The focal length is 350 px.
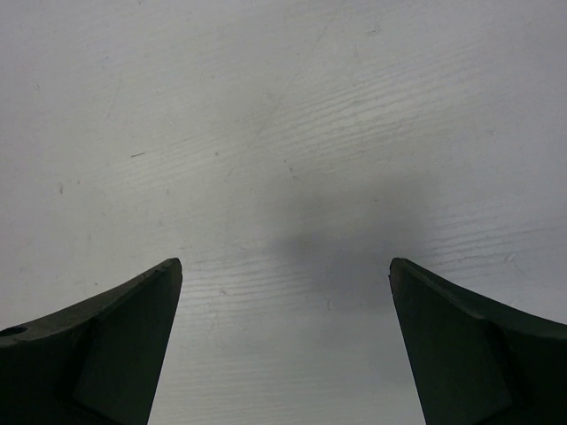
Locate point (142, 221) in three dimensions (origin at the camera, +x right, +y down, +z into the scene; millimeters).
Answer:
(-91, 2, 213)

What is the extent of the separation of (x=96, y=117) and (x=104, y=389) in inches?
6.86

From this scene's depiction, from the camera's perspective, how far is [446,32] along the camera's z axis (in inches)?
6.41

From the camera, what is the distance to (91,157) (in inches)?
8.42

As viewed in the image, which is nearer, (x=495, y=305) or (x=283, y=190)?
(x=495, y=305)

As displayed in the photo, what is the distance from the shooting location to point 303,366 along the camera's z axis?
8.03 inches

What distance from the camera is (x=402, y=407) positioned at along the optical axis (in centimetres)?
19.4

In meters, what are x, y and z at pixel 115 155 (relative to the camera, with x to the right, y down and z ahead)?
(-0.106, -0.038, 0.210)

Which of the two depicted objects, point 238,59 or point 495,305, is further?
point 238,59

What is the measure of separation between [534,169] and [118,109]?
225 millimetres

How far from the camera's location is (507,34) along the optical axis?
0.157 meters

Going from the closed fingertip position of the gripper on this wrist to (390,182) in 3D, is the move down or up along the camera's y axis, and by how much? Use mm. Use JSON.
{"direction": "up", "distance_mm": 36}

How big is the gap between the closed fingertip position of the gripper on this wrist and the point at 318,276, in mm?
50

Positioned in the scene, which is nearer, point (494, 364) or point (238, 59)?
point (494, 364)

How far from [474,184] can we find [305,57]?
107 millimetres

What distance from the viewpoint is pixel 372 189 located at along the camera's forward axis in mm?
182

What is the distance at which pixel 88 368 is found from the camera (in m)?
0.080

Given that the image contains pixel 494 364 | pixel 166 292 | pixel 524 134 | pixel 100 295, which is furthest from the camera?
pixel 524 134

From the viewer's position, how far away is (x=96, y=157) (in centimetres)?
21.3

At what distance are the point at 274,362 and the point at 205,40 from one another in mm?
188

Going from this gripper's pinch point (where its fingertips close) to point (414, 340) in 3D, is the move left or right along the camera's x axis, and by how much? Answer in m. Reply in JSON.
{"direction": "right", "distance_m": 0.045}

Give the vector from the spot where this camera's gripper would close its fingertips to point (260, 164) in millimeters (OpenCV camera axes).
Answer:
(-15, -48, 43)

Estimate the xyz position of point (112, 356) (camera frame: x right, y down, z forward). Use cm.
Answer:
(-4.7, 3.7, 9.1)

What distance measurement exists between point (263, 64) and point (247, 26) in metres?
0.021

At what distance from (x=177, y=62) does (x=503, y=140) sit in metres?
0.174

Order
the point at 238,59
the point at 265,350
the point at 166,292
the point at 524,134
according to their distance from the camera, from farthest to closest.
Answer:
the point at 265,350 > the point at 238,59 > the point at 524,134 > the point at 166,292

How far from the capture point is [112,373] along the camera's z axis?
9.1cm
